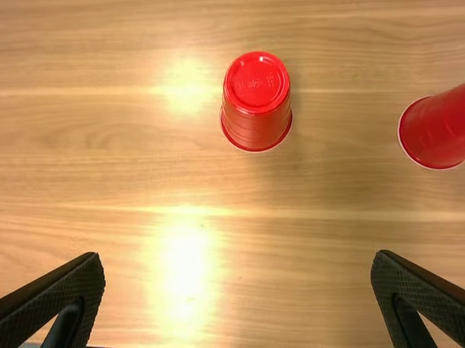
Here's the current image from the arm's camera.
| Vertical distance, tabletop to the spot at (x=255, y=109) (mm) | 108 |
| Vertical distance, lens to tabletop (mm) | 368 |
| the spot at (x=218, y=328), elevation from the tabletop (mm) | 0 |
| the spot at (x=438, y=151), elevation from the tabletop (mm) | 37 |
